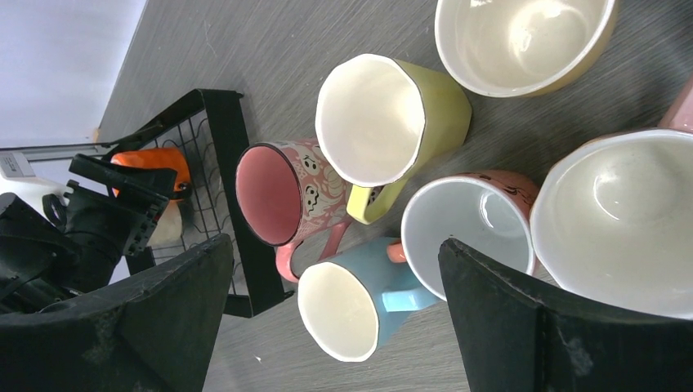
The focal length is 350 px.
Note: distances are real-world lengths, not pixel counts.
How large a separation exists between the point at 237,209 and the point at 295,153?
0.171 m

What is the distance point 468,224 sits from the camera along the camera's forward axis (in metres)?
0.283

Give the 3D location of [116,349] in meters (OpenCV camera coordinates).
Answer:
(-0.046, 0.031, 0.071)

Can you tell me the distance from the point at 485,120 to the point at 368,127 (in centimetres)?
10.1

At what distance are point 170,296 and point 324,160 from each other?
0.210 m

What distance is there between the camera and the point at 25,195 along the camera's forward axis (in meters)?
0.336

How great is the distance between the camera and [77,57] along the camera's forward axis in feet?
2.131

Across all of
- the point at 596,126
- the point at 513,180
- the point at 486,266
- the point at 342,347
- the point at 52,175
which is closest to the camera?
the point at 486,266

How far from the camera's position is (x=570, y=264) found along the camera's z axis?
17.4 centimetres

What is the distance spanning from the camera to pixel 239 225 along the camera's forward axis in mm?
416

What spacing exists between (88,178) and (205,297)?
13.43 inches

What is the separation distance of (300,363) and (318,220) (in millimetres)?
311

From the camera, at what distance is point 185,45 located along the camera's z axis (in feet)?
1.744

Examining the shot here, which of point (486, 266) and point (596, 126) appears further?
point (596, 126)

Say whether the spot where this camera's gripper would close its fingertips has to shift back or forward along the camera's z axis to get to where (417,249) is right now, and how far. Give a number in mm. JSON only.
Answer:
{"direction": "forward", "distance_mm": 84}

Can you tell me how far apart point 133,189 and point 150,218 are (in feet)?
0.120

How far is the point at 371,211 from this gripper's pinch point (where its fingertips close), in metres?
0.116

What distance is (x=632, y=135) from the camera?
14.2cm

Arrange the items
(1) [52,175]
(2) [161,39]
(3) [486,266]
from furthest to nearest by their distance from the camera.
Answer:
(1) [52,175] > (2) [161,39] > (3) [486,266]

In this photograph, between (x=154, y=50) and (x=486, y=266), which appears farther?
(x=154, y=50)

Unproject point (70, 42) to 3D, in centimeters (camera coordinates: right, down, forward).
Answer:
(-47.9, -27.9, 61.6)

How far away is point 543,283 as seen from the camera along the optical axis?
9.2 cm

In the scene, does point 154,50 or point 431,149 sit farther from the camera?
point 154,50

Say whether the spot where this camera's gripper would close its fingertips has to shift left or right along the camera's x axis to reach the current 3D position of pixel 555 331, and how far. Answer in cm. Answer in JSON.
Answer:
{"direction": "right", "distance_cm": 4.5}

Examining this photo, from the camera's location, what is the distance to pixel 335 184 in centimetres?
29.4

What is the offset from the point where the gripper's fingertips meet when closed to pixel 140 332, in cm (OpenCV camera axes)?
(-4.3, 1.2, -6.9)

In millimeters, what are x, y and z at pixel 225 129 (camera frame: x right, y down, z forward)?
(-140, -85, 422)
